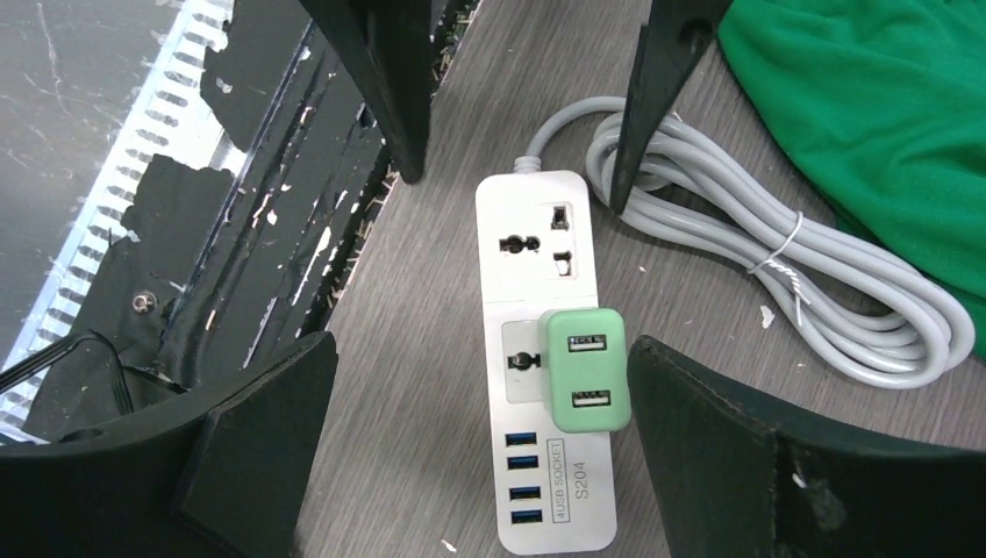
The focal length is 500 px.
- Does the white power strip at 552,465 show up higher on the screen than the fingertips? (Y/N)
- N.
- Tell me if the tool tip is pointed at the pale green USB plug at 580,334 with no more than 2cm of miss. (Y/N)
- N.
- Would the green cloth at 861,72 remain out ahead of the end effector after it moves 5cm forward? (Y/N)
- Y.
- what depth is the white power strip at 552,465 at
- 20.4cm.
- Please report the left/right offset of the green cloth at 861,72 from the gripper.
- 16.8cm to the right.
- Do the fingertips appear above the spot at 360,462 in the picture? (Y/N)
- Y.
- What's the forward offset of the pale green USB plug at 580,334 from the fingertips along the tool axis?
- 1.0cm.
